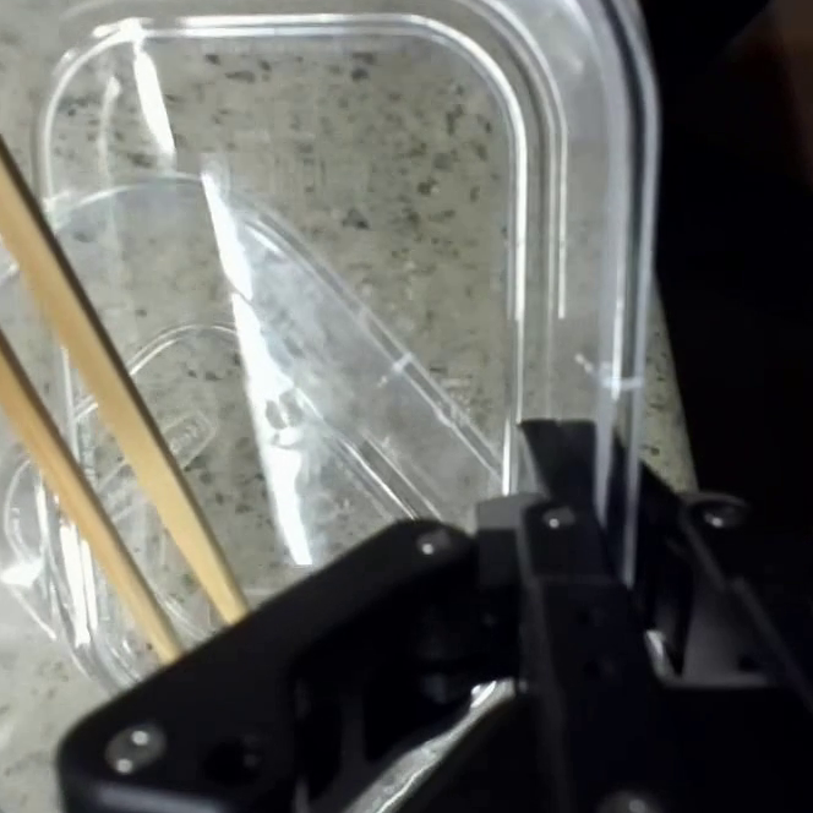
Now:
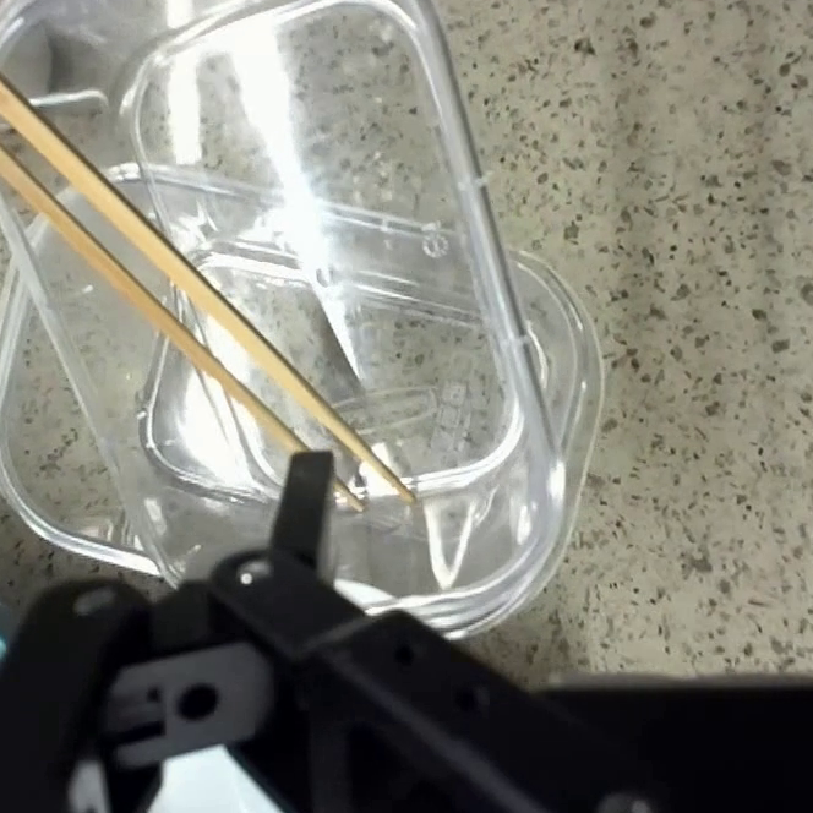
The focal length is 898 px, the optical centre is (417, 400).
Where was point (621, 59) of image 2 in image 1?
[404, 235]
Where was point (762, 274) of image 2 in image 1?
hidden
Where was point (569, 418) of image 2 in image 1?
hidden
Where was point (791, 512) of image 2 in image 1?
hidden
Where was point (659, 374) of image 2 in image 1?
hidden
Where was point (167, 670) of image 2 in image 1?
on the gripper
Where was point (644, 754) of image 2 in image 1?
on the gripper
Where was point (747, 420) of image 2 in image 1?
hidden
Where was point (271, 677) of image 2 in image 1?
on the gripper
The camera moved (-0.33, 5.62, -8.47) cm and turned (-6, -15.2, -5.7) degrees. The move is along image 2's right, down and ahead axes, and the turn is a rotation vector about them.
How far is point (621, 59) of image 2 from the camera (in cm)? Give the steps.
Match in image 1: (404, 235)
Lens distortion: small
With the camera's turn undone = (404, 235) rotated by (6, 15.2, 5.7) degrees = (672, 139)
Shift in y = 139 - 59 = 80 px
Pixels from centre = 139 - 400 = -261 px
Depth = (focal length * move down - pixels from centre * move ahead) / shift = (898 * 5.62 - (-261) * (-8.47)) / 80 = (5046.76 - 2210.67) / 80 = 2836.09 / 80 = 35.5 cm
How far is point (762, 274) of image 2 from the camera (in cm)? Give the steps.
Match in image 1: hidden, so can't triangulate
Depth ≈ 34.8 cm
